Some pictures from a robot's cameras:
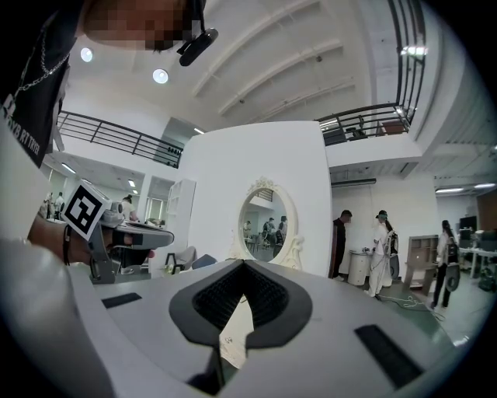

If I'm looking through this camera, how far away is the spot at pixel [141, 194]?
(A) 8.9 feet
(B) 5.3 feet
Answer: (A) 8.9 feet
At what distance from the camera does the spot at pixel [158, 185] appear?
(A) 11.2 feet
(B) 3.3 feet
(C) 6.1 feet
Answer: (A) 11.2 feet
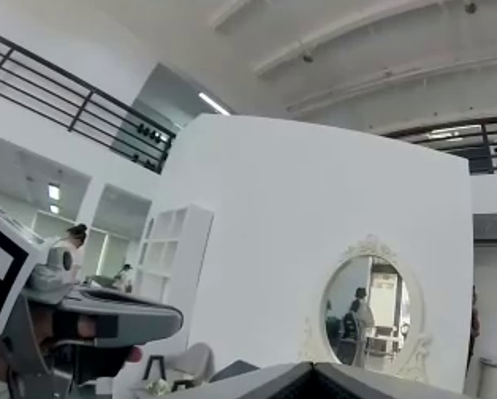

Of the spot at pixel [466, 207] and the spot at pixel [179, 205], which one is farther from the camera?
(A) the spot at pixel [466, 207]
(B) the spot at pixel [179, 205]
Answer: (B) the spot at pixel [179, 205]
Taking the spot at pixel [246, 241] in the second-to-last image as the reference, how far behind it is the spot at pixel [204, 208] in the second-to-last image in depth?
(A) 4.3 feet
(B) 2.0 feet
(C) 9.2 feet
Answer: (B) 2.0 feet
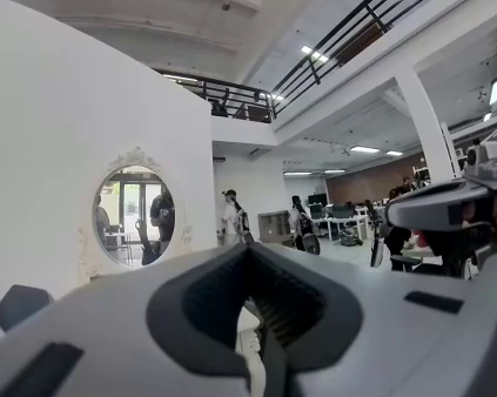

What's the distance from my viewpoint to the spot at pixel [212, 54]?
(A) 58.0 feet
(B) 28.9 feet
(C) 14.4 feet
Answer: (C) 14.4 feet
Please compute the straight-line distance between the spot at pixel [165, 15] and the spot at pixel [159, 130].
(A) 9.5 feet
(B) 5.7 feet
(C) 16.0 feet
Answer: (C) 16.0 feet
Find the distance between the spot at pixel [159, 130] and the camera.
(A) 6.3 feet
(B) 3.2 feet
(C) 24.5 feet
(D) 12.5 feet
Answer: (B) 3.2 feet
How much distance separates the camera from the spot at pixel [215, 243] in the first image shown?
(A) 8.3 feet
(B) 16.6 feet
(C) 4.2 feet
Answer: (C) 4.2 feet
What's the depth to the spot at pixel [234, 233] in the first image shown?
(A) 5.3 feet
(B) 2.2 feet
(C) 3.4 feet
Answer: (C) 3.4 feet
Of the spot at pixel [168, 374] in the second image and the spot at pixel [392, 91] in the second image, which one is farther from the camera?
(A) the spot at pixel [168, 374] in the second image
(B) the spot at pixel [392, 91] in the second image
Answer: (B) the spot at pixel [392, 91] in the second image
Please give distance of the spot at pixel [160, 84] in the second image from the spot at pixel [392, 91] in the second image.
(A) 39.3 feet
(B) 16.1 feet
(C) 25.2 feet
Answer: (B) 16.1 feet
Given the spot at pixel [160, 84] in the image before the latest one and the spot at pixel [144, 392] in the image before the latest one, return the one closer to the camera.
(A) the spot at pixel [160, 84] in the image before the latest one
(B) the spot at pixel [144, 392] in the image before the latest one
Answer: (B) the spot at pixel [144, 392] in the image before the latest one
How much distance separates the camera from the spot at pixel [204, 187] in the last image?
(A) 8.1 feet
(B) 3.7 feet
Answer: (B) 3.7 feet
